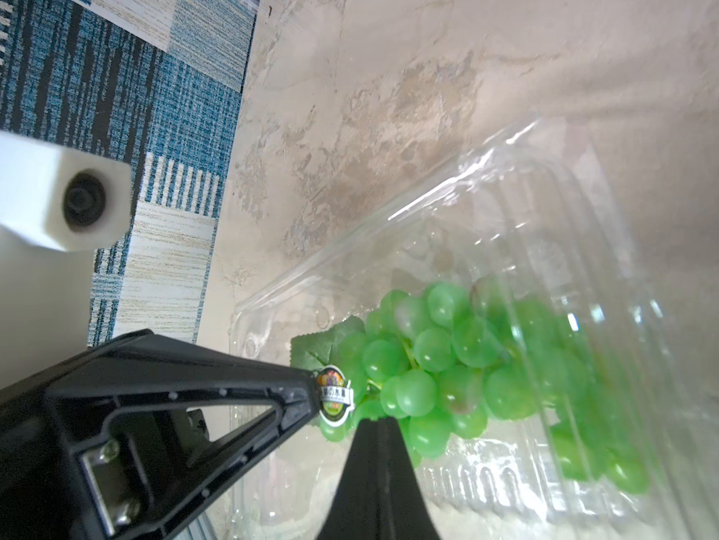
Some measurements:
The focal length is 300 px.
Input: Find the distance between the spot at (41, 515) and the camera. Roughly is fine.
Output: Approximately 4 in.
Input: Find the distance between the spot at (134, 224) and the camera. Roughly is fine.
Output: Approximately 19 in.
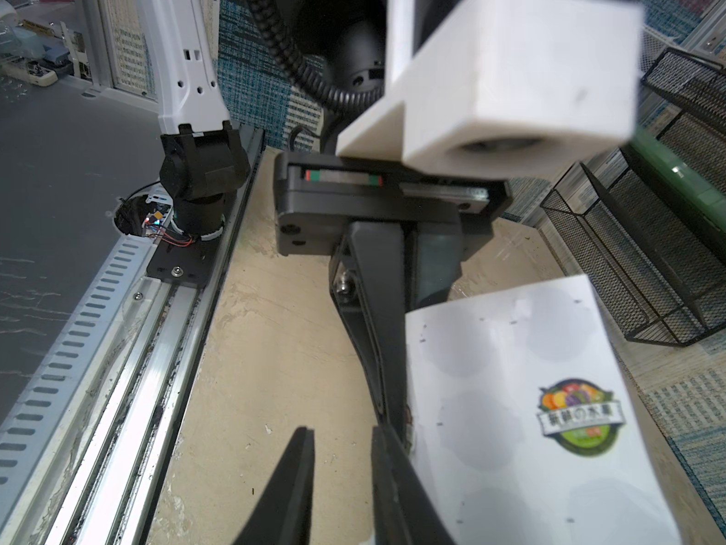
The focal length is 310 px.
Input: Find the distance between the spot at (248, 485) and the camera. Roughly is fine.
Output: Approximately 11 in.
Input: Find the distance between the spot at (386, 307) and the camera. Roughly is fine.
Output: Approximately 5 in.
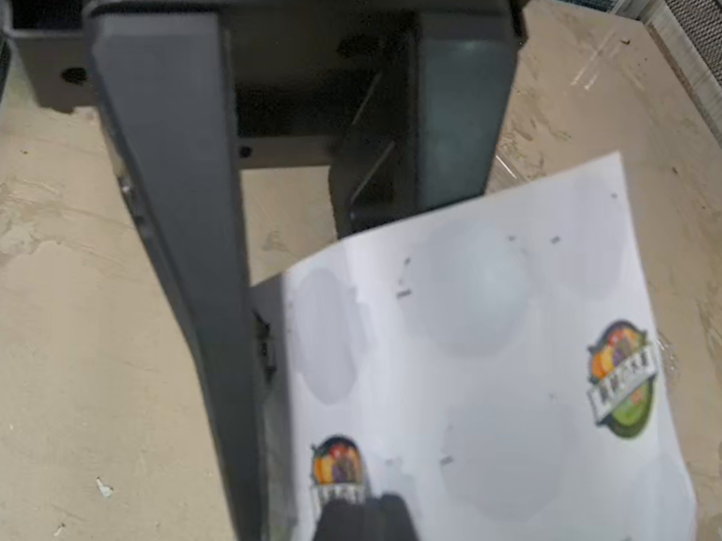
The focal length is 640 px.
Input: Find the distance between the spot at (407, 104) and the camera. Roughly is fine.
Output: Approximately 5 in.
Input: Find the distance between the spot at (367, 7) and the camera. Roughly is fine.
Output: Approximately 4 in.
